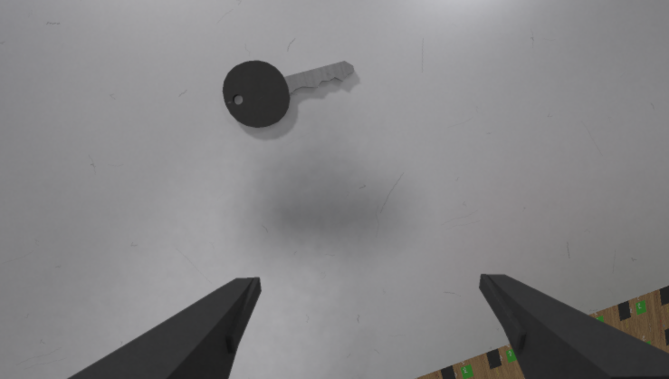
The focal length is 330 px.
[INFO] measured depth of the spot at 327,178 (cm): 14.8
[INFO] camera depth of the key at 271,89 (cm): 13.8
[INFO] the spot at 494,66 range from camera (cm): 14.7
